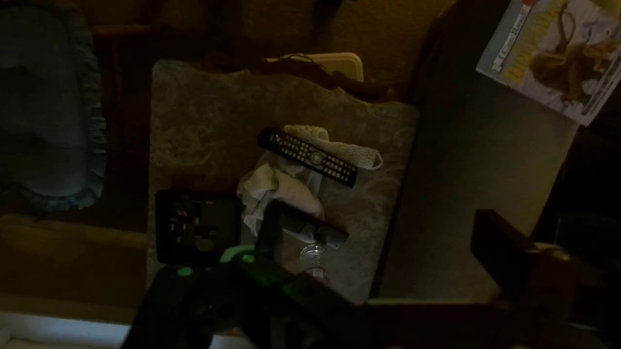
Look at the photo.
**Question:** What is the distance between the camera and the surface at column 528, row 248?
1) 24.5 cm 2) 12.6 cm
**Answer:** 2

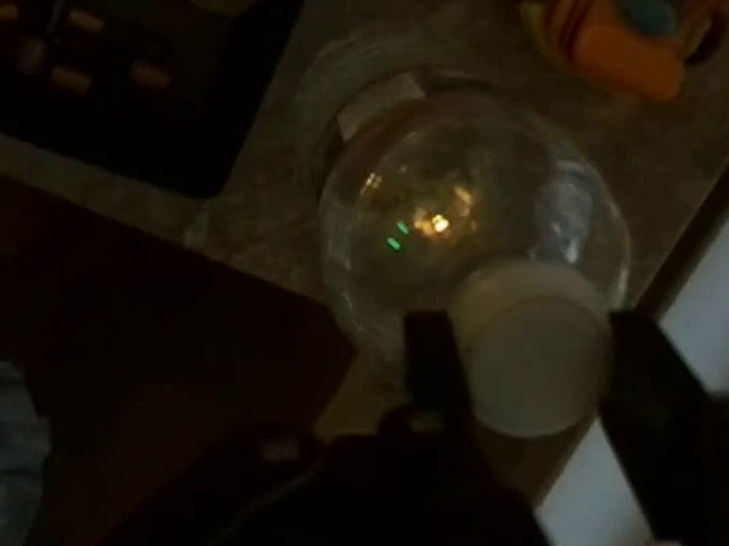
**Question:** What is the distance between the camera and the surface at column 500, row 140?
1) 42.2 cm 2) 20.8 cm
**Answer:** 2

